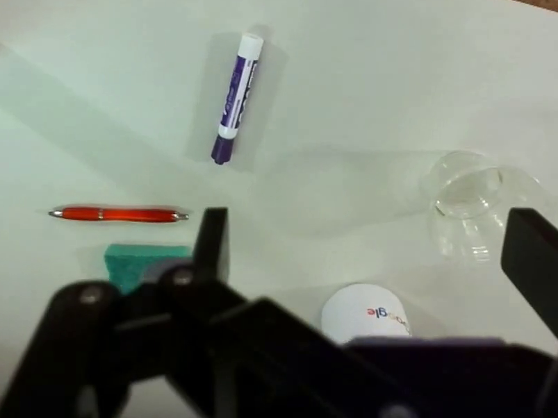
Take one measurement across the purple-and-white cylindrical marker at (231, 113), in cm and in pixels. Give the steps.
True span ≈ 11.7 cm
Opposite edges: (217, 163), (254, 35)
Span in pixels = √((254 − 217)² + (163 − 35)²) = 133 px
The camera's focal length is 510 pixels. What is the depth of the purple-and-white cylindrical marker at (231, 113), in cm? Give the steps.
Depth = focal length × true span ÷ span in pixels = 510 × 11.7 ÷ 133 = 44.9 cm
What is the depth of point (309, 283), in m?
0.532
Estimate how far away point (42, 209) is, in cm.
50.2
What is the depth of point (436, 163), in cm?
47.4
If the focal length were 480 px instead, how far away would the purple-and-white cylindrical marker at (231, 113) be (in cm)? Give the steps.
Depth = focal length × true span ÷ span in pixels = 480 × 11.7 ÷ 133 = 42.2 cm
